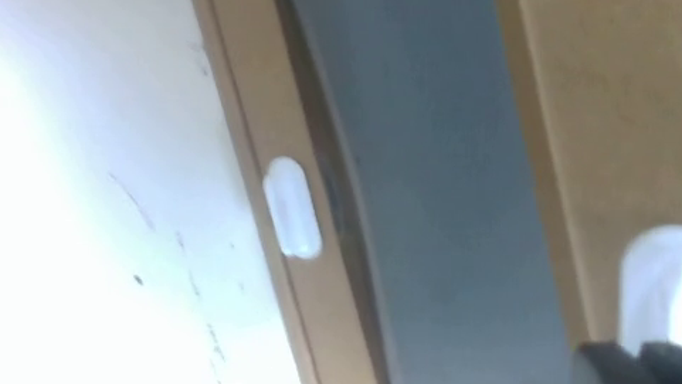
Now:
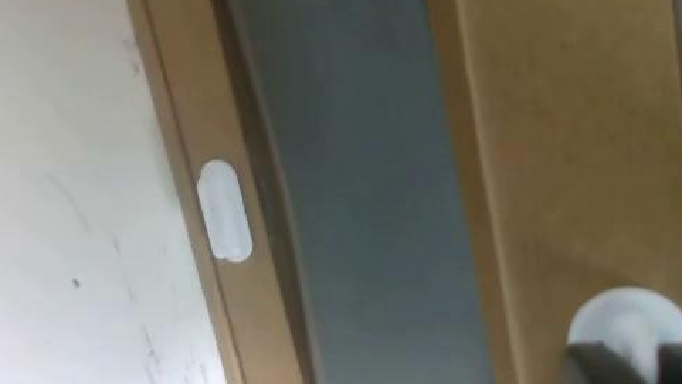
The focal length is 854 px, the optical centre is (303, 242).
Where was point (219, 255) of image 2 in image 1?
[287, 252]
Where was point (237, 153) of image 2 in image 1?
[304, 151]
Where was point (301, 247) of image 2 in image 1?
[369, 242]
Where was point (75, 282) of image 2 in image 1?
[139, 280]
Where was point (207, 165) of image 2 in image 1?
[274, 162]
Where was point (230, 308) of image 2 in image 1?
[301, 305]
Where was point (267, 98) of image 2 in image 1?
[331, 92]
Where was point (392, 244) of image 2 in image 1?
[461, 237]
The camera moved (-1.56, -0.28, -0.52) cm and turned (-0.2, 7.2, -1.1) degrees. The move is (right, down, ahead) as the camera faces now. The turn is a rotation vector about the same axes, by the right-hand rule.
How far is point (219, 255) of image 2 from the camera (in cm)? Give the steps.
Same point in image 1: (287, 252)
Lens distortion: small
Corrected for the turn = (287, 252) rotated by (0.2, -7.2, 1.1) degrees = (179, 248)
Parallax in x = 179 − 219 = -40 px
Pixels from centre = 179 − 303 = -124 px
Depth = (focal length × move right − pixels from centre × move ahead) ÷ parallax = (854 × (-1.56) − (-124) × (-0.52)) ÷ (-40) = (-1332.24 − 64.48) ÷ (-40) = -1396.72 ÷ (-40) = 34.9 cm
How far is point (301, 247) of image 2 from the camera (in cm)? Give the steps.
Same point in image 1: (369, 242)
Lens distortion: small
Corrected for the turn = (369, 242) rotated by (0.2, -7.2, 1.1) degrees = (262, 239)
Parallax in x = 262 − 301 = -39 px
Pixels from centre = 262 − 303 = -41 px
Depth = (focal length × move right − pixels from centre × move ahead) ÷ parallax = (854 × (-1.56) − (-41) × (-0.52)) ÷ (-39) = (-1332.24 − 21.32) ÷ (-39) = -1353.56 ÷ (-39) = 34.7 cm
